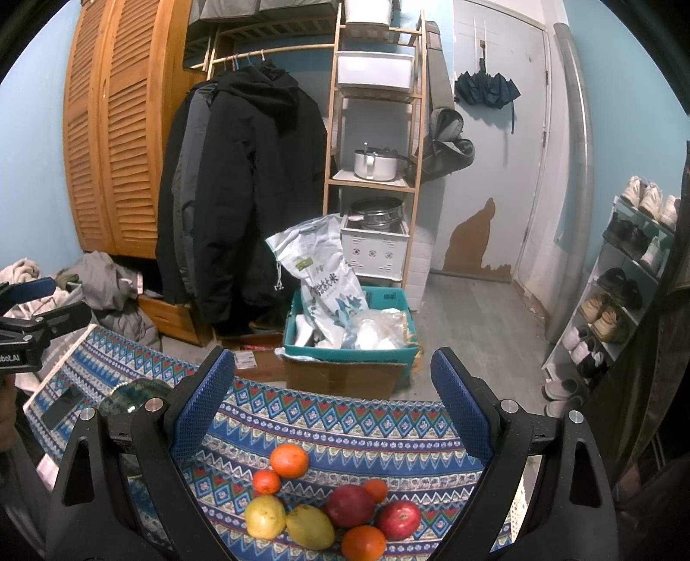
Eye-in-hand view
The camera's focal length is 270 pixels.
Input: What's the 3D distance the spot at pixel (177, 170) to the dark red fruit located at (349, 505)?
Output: about 85 cm
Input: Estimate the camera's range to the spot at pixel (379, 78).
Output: about 58 cm
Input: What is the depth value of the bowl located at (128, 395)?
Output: about 42 cm
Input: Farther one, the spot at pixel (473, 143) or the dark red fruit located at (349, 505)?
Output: the spot at pixel (473, 143)
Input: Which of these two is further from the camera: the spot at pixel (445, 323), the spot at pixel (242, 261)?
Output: the spot at pixel (445, 323)
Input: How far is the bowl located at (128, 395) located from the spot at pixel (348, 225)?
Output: about 83 cm
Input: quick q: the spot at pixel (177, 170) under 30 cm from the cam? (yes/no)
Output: no
